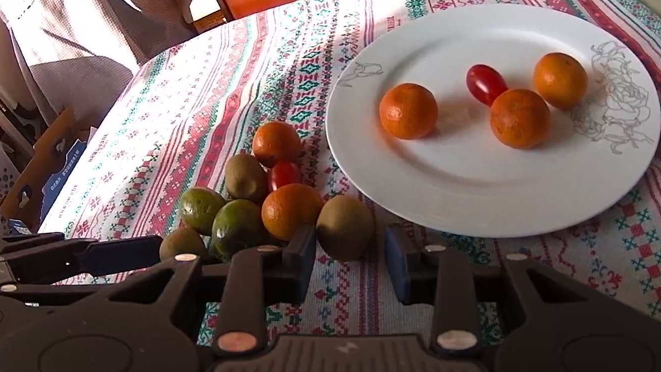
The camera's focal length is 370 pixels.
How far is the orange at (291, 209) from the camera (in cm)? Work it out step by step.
Real size: about 3.1 cm
Endpoints: (265, 226), (318, 192)
Size in pixels = sqrt((318 - 265)^2 + (226 - 192)^2) = 63 px
Depth = focal length * real size / size in pixels = 370 * 3.1 / 63 = 18.2 cm
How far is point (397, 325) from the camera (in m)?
0.138
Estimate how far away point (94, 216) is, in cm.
25.9
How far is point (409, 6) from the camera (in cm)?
33.1
